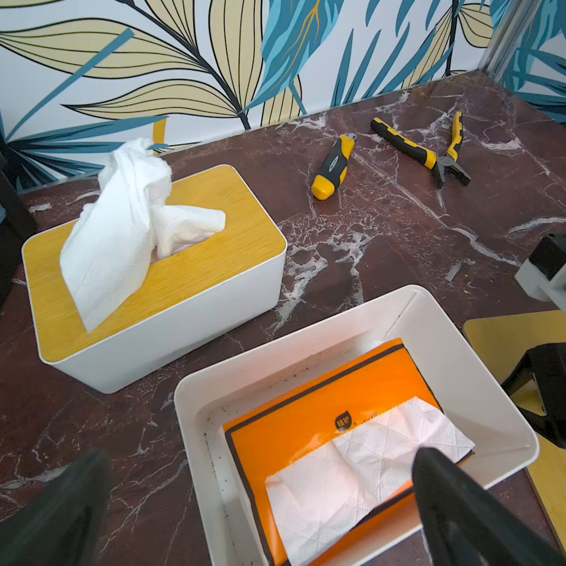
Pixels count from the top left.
If the gripper slid straight sideways into the orange pack at x=341, y=399, which side of the orange pack at x=341, y=399, as the camera sees it, would take the hit, left or right? Answer: left
Counting everything to the gripper's left as seen by the camera, is the orange pack at x=341, y=399 one of the things counted? Answer: no
